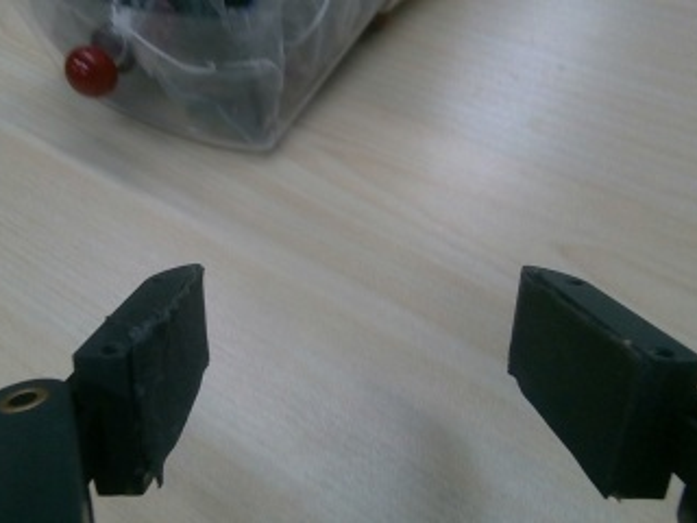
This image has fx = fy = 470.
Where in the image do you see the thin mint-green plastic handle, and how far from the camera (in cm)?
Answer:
I can't see the thin mint-green plastic handle here.
From this vantage point, how far off is the surface at (94, 325)? Answer in cm. Reply in plain English.
Answer:
13.9 cm or so.
